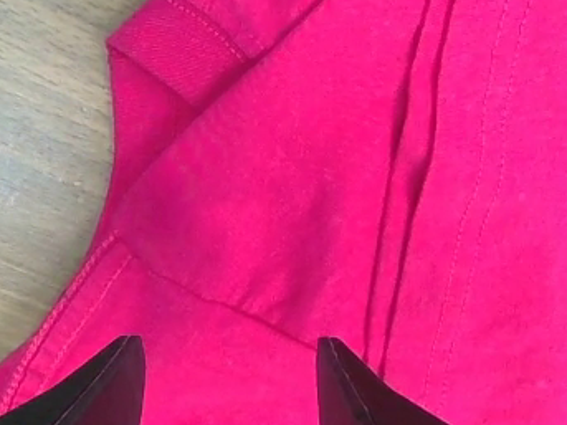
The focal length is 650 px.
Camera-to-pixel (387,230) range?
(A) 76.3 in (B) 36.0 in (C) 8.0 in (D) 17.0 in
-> C
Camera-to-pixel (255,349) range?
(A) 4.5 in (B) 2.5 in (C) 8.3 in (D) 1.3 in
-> C
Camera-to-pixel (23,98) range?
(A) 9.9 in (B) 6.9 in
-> B
